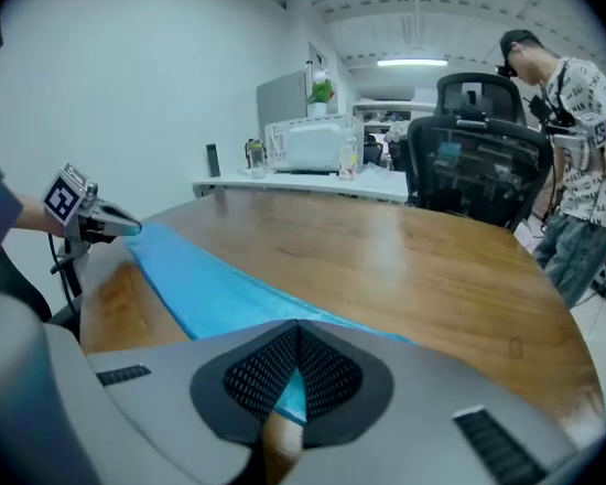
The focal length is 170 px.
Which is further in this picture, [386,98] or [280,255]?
[386,98]

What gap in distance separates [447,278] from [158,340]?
1.040 ft

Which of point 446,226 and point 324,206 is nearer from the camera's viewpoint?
point 446,226

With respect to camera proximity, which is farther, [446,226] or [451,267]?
[446,226]

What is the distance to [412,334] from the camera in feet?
0.391

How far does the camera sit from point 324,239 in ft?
0.866

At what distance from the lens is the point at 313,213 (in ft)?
1.204

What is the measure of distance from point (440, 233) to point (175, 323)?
1.351 feet

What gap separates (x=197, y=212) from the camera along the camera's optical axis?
1.405ft

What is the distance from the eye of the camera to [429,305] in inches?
5.53

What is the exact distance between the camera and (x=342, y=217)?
0.338 metres

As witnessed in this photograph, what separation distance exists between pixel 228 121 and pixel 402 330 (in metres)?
1.453

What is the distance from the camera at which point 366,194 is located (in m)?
0.445

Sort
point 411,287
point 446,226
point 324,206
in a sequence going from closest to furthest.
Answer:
point 411,287, point 446,226, point 324,206

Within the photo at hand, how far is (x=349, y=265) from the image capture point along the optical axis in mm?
206

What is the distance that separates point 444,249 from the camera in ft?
0.714

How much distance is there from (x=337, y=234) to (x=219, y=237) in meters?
0.213

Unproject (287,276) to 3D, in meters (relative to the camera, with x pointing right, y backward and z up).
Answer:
(-0.019, -0.194, -0.040)

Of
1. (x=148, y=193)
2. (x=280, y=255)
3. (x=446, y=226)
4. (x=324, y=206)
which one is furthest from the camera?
(x=148, y=193)

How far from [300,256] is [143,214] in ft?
3.457

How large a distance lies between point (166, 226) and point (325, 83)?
34.87 inches

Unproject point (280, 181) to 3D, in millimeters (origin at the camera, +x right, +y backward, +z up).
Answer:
(-88, -624, 241)

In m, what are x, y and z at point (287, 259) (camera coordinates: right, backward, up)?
(-0.021, -0.222, -0.023)
